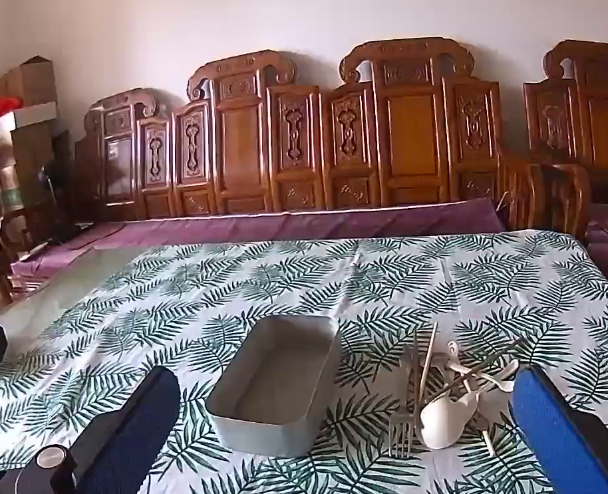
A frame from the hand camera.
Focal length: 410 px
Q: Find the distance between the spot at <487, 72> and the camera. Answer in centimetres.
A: It's 137.7 centimetres away.
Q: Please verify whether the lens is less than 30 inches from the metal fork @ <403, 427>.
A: Yes
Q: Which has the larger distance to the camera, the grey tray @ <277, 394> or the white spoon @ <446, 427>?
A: The grey tray is deeper.
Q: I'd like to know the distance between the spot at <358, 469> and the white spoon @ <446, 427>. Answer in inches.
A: Close to 4.0 inches.
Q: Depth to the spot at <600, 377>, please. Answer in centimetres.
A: I'd estimate 40.4 centimetres.
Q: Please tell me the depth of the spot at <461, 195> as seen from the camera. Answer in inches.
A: Depth: 57.6 inches.
